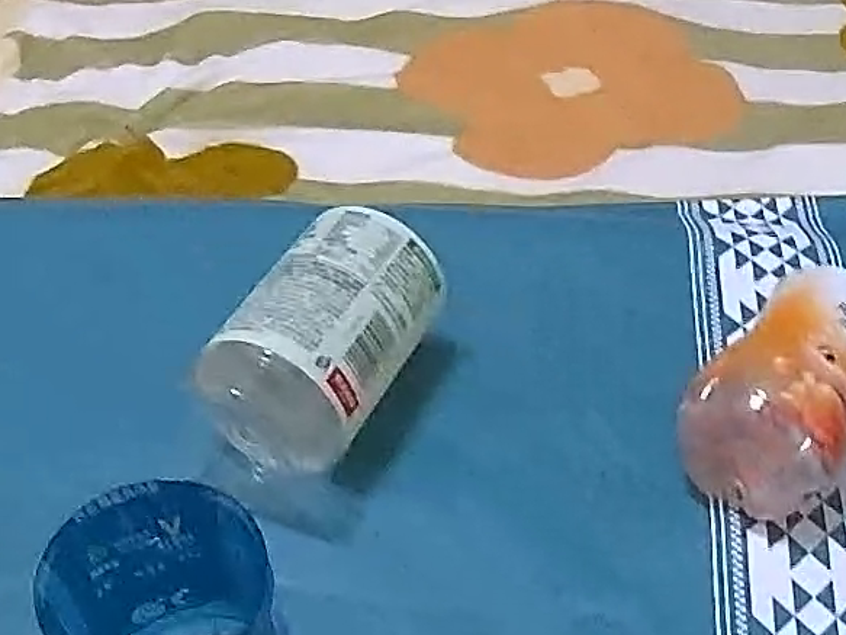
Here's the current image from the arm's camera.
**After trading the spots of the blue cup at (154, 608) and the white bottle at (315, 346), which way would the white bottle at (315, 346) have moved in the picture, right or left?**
left

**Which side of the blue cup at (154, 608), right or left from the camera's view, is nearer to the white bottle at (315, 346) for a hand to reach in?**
right

